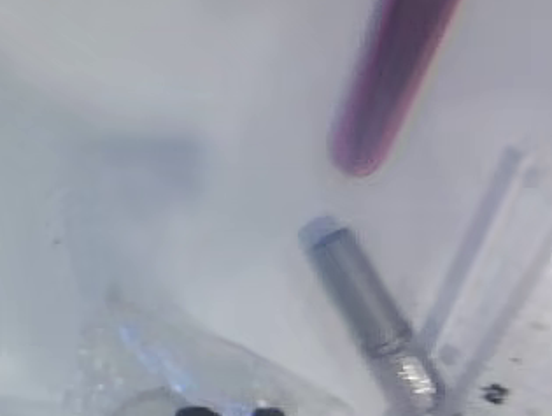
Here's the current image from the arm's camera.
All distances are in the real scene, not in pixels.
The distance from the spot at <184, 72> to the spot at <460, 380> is 104 mm.
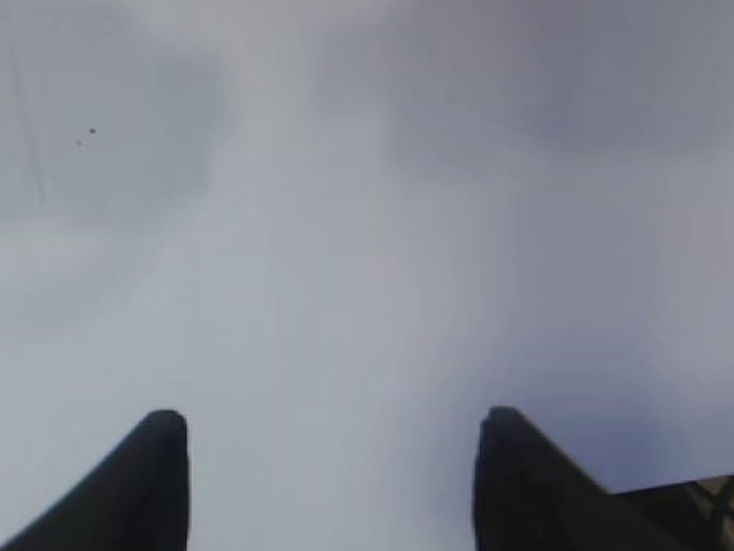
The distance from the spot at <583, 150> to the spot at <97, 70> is 143 mm.
